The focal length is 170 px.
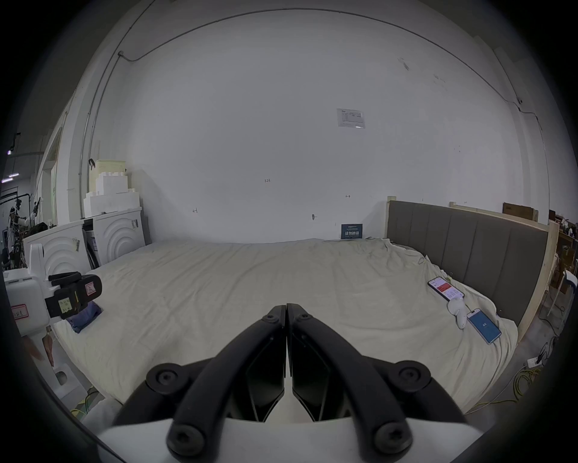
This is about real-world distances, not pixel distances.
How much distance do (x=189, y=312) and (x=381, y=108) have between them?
5.922 ft

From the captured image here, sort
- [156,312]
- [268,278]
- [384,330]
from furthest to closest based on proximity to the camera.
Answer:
[268,278] → [156,312] → [384,330]

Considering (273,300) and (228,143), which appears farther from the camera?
(228,143)

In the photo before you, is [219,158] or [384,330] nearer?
[384,330]

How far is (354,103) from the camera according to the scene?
1.065m

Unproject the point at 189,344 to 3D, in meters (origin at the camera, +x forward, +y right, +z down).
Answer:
(0.331, -0.259, 0.291)

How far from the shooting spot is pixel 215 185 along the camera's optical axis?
126.1 centimetres

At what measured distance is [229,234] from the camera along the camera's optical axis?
133.4 centimetres

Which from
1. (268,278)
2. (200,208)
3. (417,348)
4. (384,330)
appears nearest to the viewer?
(417,348)

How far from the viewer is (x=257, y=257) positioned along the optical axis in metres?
0.945

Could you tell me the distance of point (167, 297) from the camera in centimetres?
51.1

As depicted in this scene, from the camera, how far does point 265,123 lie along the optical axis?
1143 mm

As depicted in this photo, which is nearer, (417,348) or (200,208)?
(417,348)

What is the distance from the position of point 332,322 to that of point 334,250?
621mm

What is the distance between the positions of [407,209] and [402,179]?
0.461 meters

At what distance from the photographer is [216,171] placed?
123.7 centimetres

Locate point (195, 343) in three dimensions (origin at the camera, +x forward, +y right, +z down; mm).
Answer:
(339, -243, 289)

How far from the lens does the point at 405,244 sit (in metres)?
0.907

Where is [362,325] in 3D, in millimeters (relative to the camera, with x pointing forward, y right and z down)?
(401, 203, 260)

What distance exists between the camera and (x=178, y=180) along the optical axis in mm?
1261

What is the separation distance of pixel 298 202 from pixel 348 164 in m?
0.486

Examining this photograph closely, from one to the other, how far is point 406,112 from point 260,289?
69.54 inches

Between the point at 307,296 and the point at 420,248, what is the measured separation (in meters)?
0.684
